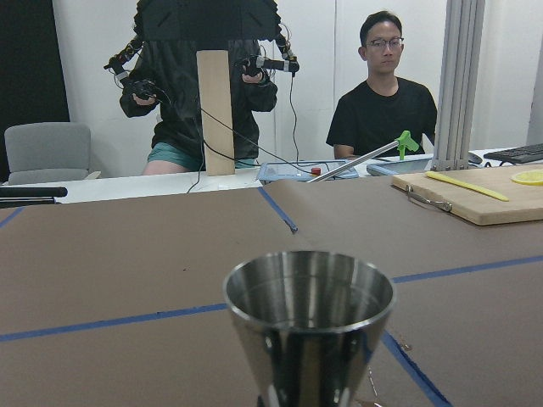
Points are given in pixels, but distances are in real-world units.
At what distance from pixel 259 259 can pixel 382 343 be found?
0.495 feet

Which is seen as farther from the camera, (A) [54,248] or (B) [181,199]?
(B) [181,199]

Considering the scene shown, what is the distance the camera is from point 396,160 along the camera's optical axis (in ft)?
4.654

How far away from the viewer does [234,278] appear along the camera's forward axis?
18.3cm

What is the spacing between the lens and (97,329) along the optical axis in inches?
12.52

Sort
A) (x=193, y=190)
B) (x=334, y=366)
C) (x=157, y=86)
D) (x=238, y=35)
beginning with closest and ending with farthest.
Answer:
(x=334, y=366) → (x=193, y=190) → (x=238, y=35) → (x=157, y=86)

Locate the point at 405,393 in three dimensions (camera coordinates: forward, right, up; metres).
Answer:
(0.243, 0.082, -0.116)

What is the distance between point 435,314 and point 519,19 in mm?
2684

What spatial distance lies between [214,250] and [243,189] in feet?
0.914

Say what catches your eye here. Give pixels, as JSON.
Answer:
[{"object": "jigger", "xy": [310, 318]}]

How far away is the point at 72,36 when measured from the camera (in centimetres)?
220.6

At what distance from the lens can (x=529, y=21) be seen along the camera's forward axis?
2271 millimetres

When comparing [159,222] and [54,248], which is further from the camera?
[159,222]

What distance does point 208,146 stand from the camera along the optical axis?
4.269 ft

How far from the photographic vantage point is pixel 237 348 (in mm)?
290

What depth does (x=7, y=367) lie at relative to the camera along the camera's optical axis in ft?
0.908

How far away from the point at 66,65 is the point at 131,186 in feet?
4.785

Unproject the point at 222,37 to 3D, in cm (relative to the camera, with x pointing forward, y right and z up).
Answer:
(121.6, -15.2, 51.9)
